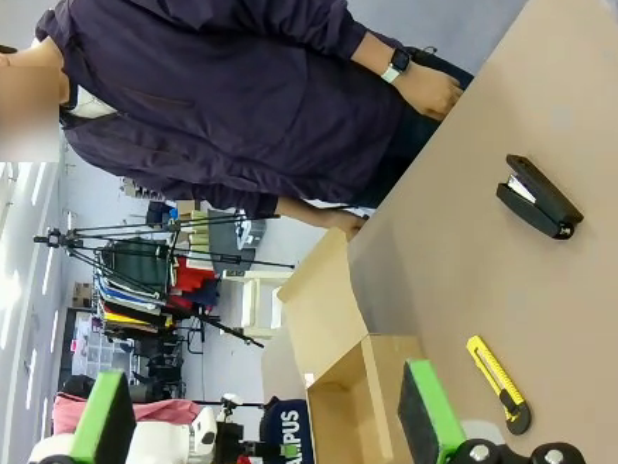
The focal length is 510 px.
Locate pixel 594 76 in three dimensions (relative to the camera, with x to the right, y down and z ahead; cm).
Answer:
(31.5, -16.6, 48.0)

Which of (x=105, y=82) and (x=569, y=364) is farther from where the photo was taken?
(x=105, y=82)

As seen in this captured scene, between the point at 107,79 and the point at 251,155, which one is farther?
the point at 251,155

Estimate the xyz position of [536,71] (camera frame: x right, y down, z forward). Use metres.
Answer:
(0.282, -0.194, 0.563)

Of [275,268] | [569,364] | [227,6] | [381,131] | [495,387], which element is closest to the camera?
[569,364]

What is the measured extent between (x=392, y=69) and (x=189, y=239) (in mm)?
3832

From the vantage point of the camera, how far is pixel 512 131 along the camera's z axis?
1.974 ft

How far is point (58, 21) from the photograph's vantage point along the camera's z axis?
727 mm

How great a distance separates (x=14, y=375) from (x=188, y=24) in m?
5.459

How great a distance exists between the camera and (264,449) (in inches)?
39.87

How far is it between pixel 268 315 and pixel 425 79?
8.378 feet

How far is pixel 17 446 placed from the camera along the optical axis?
4.806m

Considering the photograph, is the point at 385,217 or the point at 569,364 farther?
the point at 385,217

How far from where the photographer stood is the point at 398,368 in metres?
0.702

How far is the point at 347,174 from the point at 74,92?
1.712ft

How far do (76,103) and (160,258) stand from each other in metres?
3.251

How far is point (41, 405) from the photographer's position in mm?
5145

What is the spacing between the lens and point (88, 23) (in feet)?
2.344

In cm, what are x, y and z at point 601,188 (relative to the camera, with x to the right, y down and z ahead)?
(30.5, -4.4, 47.0)

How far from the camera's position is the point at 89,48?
2.414 feet

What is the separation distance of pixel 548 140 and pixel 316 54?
0.456 m

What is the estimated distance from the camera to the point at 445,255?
710mm

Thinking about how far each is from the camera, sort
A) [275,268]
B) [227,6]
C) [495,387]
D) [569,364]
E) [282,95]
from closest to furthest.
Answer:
1. [569,364]
2. [495,387]
3. [227,6]
4. [282,95]
5. [275,268]
